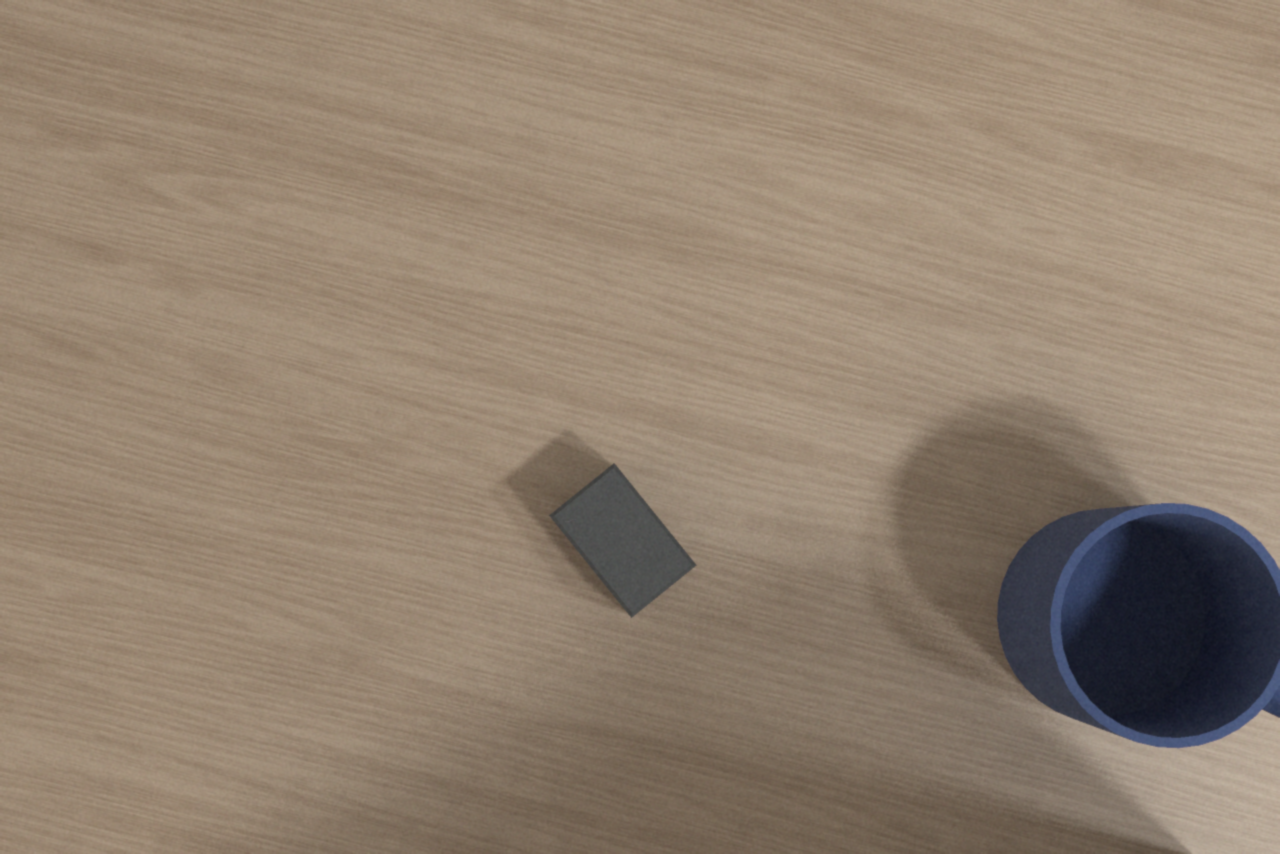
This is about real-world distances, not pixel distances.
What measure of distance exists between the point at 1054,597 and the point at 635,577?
136 millimetres

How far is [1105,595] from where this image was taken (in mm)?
719

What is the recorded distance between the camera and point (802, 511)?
0.723 meters

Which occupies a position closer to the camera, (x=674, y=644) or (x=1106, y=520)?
(x=1106, y=520)

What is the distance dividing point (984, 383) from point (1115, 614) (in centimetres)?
8.9

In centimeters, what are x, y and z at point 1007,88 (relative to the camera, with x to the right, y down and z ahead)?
(12.6, -11.6, 73.2)

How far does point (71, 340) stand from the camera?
0.724 m

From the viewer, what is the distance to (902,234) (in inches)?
28.71

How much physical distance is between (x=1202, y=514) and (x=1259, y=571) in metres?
0.028

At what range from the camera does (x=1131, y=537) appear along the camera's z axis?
72.0 cm

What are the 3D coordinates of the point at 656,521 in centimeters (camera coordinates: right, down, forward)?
(0.5, 3.0, 69.0)

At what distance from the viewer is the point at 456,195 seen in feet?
2.390

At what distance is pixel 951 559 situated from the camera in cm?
72.3

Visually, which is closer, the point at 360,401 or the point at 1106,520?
the point at 1106,520

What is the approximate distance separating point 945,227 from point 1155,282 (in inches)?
2.91

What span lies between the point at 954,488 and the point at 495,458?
0.156 m

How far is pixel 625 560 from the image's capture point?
0.689 m

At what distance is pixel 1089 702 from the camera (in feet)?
2.071

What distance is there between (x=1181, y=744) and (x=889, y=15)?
267 millimetres

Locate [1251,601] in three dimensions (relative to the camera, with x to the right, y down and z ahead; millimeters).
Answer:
(190, 54, 664)

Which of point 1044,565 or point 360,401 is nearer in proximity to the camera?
point 1044,565
